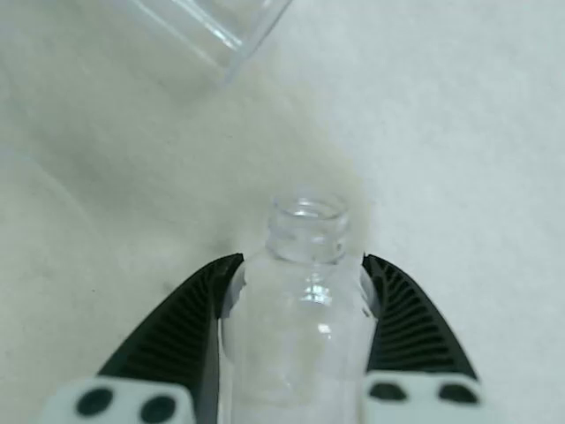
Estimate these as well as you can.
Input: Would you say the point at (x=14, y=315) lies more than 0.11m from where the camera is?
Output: yes
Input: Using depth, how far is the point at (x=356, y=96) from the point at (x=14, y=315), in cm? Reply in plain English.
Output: The distance of the point at (x=356, y=96) from the point at (x=14, y=315) is about 13.5cm.
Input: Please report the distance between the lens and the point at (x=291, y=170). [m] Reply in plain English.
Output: The point at (x=291, y=170) is at a depth of 0.115m.
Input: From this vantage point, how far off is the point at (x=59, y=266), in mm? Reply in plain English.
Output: The point at (x=59, y=266) has a depth from the camera of 130mm.
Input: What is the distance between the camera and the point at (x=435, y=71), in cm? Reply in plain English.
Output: From the lens, the point at (x=435, y=71) is about 10.4cm away.
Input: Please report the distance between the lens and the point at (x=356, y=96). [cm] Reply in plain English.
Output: Relative to the camera, the point at (x=356, y=96) sits at a depth of 10.7cm.
